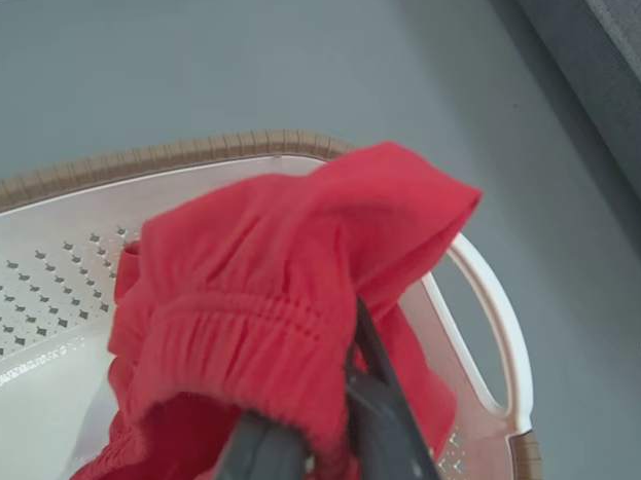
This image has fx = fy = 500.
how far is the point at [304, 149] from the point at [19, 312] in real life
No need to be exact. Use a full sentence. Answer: From the point at [19, 312] to the point at [304, 149] it is 19 cm.
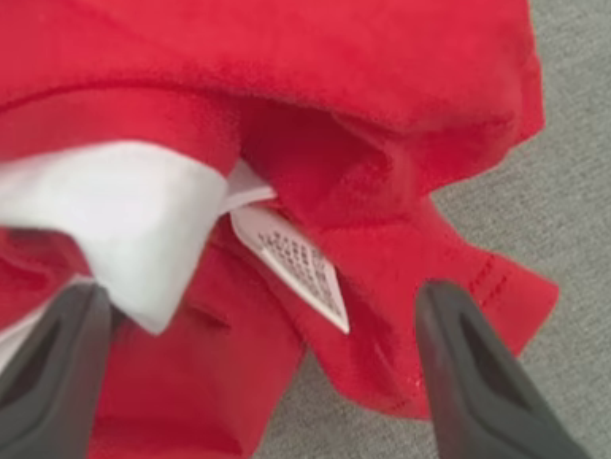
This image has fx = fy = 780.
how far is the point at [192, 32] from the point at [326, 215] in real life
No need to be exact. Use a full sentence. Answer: From the point at [326, 215] to the point at [192, 32] it is 4 cm.
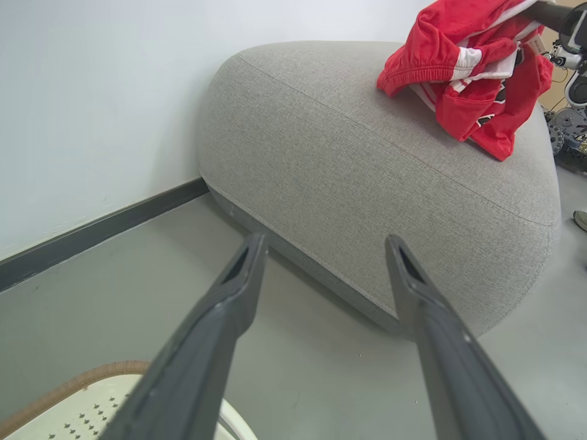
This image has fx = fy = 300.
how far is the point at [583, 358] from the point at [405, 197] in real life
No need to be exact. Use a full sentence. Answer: From the point at [405, 197] to the point at [583, 358] it is 66 cm.
